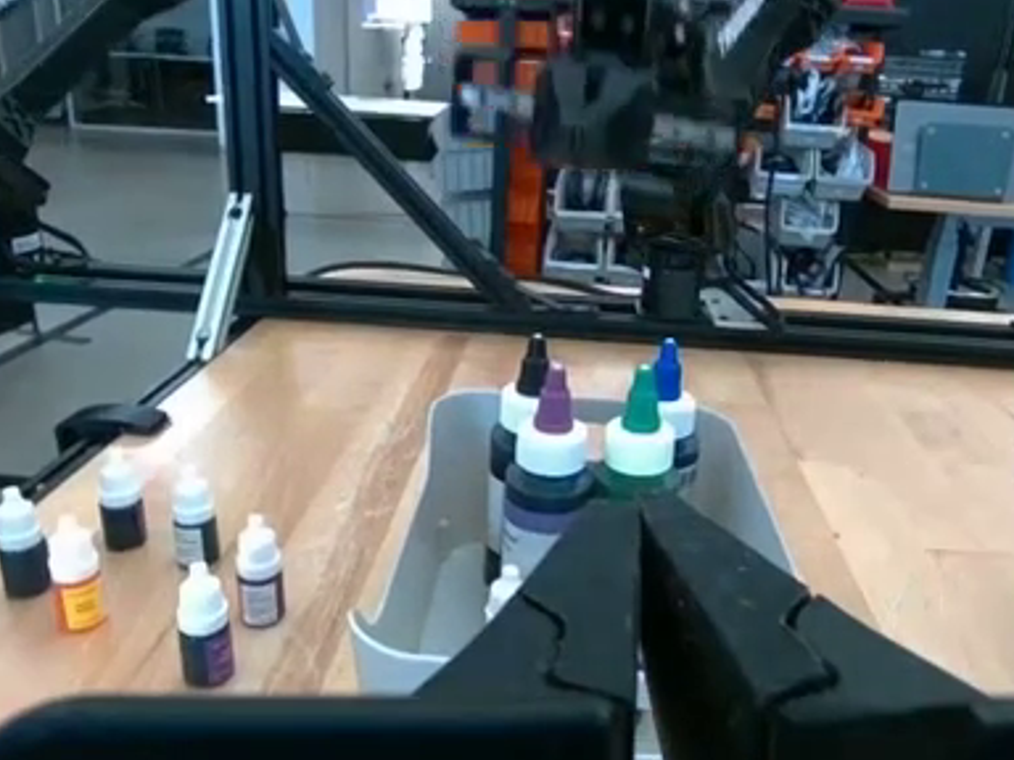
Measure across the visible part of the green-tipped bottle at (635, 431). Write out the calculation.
True size: about 2.8 cm
Opposite edges: (604, 428), (675, 436)
Size in the image = sqrt((675 - 604)^2 + (436 - 428)^2) = 71 px
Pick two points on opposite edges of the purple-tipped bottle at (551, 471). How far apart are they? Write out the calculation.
True size: about 3.1 cm
Opposite edges: (511, 466), (592, 477)
Size in the image = sqrt((592 - 511)^2 + (477 - 466)^2) = 82 px
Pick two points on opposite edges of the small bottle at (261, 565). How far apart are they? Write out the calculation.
True size: about 4.6 cm
Opposite edges: (261, 518), (261, 626)
Size in the image = 626 - 518 = 108 px
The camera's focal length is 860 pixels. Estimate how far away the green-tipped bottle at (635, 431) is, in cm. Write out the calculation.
Depth = focal length * true size / size in the image = 860 * 2.8 / 71 = 33.9 cm
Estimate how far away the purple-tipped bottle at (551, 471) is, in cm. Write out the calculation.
Depth = focal length * true size / size in the image = 860 * 3.1 / 82 = 32.5 cm
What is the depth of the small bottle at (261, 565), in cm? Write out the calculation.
Depth = focal length * true size / size in the image = 860 * 4.6 / 108 = 36.6 cm
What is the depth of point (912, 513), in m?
0.488
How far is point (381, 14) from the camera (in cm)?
413.6
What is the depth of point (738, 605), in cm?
7.3
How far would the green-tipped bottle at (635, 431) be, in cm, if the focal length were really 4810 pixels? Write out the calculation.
Depth = focal length * true size / size in the image = 4810 * 2.8 / 71 = 189.7 cm
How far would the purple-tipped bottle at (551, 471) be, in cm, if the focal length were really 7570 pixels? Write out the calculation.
Depth = focal length * true size / size in the image = 7570 * 3.1 / 82 = 286.2 cm
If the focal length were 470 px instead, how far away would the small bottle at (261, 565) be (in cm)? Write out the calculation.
Depth = focal length * true size / size in the image = 470 * 4.6 / 108 = 20.0 cm
